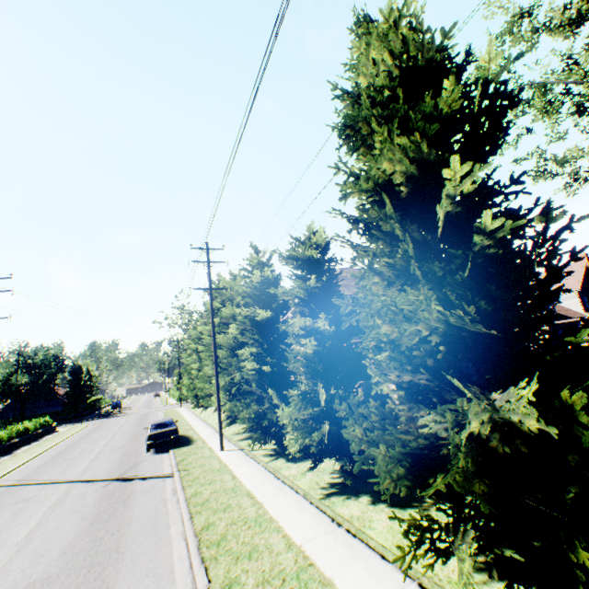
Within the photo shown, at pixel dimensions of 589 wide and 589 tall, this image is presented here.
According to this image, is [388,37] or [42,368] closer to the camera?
[388,37]

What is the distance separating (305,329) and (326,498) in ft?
16.6

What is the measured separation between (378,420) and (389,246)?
11.7 ft

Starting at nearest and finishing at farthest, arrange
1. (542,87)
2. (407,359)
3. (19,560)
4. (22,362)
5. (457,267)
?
(457,267) < (407,359) < (19,560) < (542,87) < (22,362)

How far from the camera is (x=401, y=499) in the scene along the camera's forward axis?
8.06 m

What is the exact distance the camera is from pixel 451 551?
4.77m

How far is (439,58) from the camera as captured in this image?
5965mm

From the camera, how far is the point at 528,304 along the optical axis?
529 centimetres

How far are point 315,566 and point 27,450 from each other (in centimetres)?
3064

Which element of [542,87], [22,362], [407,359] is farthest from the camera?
[22,362]

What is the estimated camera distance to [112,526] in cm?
884

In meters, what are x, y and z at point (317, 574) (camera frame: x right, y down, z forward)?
(0.44, 5.23, 5.50)

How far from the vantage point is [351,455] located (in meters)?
8.69

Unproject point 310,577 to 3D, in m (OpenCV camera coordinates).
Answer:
(0.30, 5.24, 5.45)

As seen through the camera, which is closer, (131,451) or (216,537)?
(216,537)

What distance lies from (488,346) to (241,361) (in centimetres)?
1217

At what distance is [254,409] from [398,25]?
14077mm

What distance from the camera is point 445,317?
4.73 m

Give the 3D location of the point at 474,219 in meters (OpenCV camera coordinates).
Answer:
(3.38, -1.41, 5.54)

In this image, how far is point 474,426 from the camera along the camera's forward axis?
3.73m

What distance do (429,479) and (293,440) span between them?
5.86m

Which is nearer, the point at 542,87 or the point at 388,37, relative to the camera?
the point at 388,37

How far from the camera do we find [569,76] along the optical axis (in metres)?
12.7
